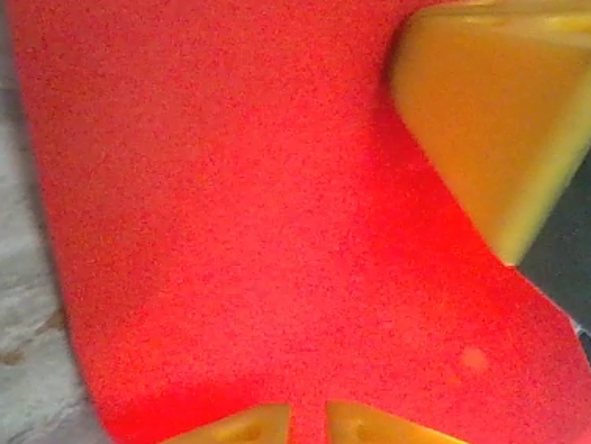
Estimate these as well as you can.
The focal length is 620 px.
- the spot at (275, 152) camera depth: 10 cm
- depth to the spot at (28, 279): 8 cm
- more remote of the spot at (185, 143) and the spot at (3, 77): The spot at (185, 143)
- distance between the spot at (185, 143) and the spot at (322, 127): 3 cm
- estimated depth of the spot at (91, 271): 8 cm
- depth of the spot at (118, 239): 8 cm
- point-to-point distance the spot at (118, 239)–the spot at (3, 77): 3 cm
